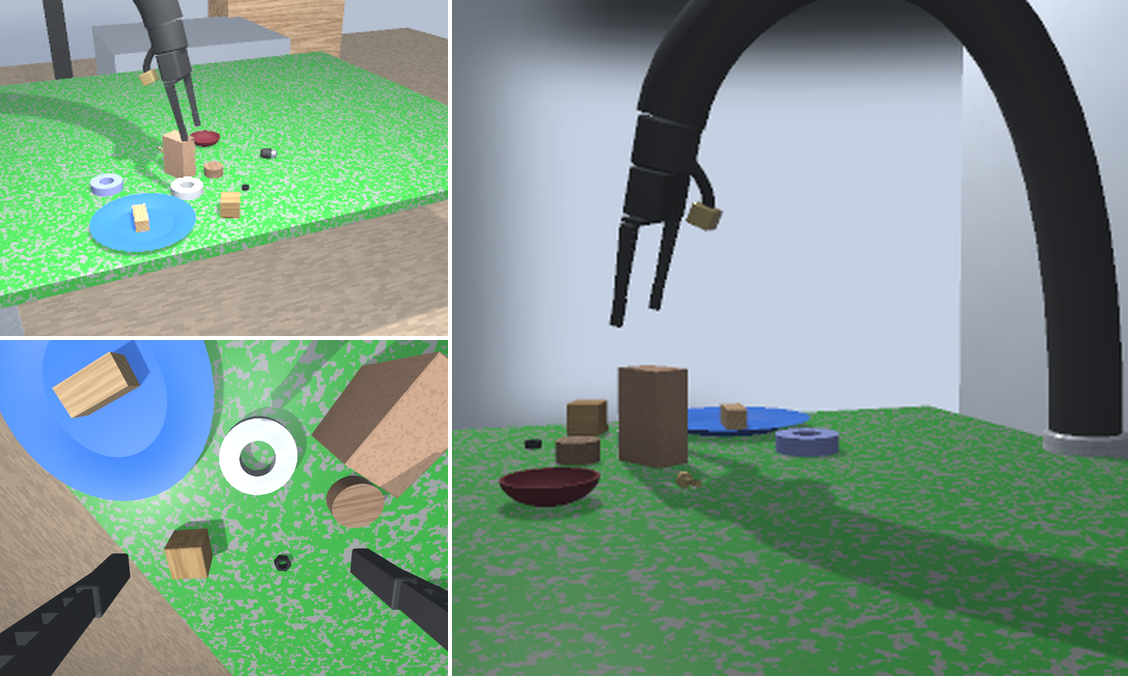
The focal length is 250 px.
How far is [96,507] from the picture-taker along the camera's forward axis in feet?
0.938

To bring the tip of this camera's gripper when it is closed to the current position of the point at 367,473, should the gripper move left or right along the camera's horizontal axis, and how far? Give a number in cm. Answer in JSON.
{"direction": "right", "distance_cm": 7.3}

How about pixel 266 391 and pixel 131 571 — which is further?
pixel 131 571

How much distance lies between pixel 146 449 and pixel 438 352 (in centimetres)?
21.7

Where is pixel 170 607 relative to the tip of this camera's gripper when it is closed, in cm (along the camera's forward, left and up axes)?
(141.1, 33.1, -57.6)

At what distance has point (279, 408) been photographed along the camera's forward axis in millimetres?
221

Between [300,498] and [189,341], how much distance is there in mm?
169

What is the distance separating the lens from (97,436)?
0.246 m

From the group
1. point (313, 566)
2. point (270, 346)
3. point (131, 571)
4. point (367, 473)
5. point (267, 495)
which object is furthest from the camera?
point (131, 571)

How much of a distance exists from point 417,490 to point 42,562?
70.41 inches

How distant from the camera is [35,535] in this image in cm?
139.9

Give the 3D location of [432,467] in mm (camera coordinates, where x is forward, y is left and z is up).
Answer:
(229, -188, 37)

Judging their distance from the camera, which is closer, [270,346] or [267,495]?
[270,346]

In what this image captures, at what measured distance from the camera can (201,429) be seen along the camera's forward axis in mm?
224

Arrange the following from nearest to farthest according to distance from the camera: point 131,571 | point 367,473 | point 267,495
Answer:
1. point 367,473
2. point 267,495
3. point 131,571

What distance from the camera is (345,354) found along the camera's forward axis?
0.199 m

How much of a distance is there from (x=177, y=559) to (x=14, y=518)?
1.544 metres

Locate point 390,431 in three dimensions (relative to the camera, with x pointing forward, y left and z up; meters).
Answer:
(0.133, -0.087, 0.040)

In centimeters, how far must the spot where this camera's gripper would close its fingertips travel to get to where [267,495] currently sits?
14.8

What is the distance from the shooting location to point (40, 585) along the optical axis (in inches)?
61.73

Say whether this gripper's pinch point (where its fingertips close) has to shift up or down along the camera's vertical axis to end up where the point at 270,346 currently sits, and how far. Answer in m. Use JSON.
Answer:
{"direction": "up", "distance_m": 0.156}

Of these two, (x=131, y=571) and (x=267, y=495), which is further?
(x=131, y=571)

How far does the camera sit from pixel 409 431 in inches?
5.18

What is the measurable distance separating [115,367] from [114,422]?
0.055 metres

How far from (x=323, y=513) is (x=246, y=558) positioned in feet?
0.325

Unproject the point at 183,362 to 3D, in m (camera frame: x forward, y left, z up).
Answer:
(0.204, 0.033, 0.118)

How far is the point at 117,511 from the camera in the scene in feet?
0.937
